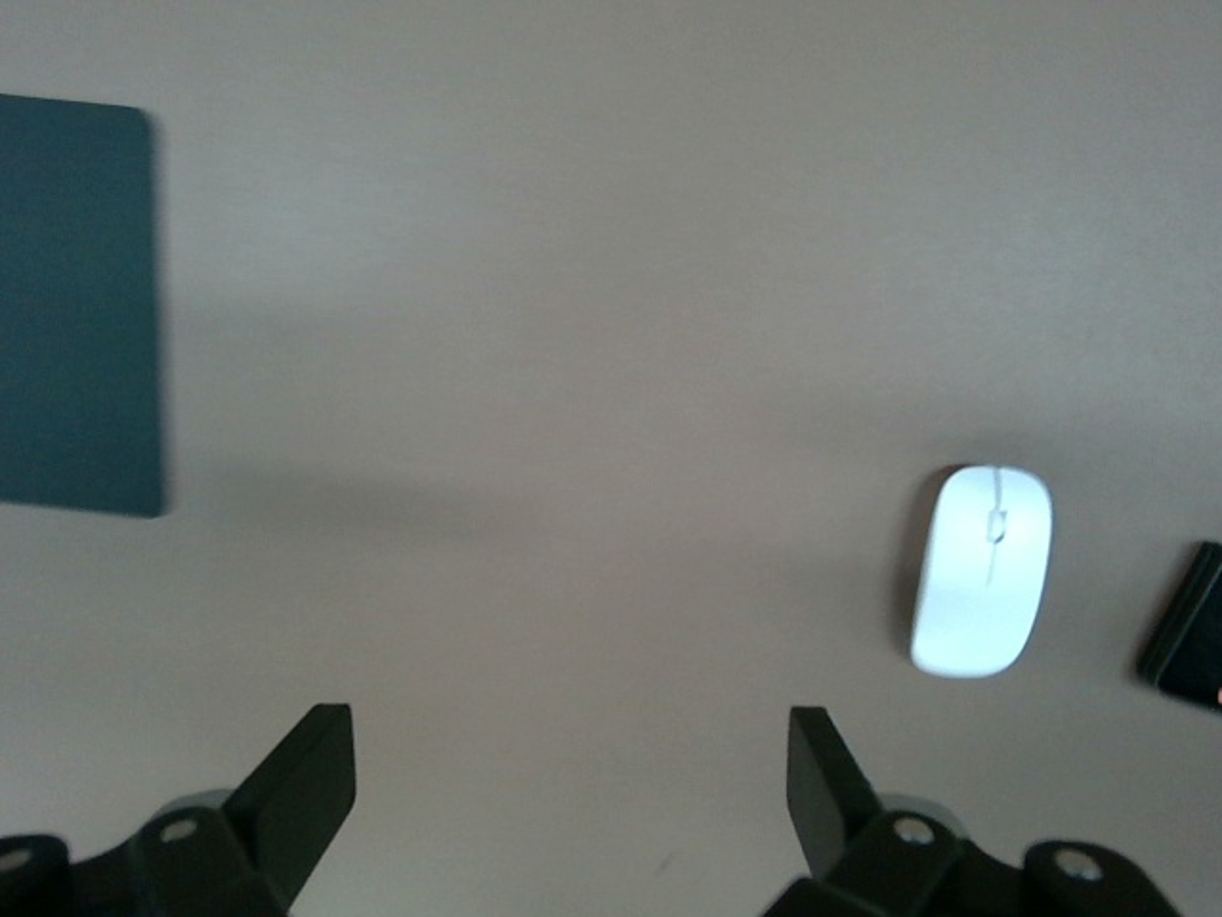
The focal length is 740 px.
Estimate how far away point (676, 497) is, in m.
0.383
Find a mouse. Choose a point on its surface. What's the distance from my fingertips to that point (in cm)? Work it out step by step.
Where the fingertips would meet: at (570, 746), depth ≈ 16.4 cm
Mouse: at (982, 572), depth ≈ 35.8 cm
Forward = object depth − fingertip depth = 35.8 − 16.4 = 19.4 cm
Right of the fingertips ≈ 18.8 cm
Down from the fingertips ≈ -1.1 cm
Distance = √(forward² + right² + down²) = √(19.4² + 18.8² + (-1.1)²) = 27.0 cm
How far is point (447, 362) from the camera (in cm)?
37.4
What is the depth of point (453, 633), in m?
0.405
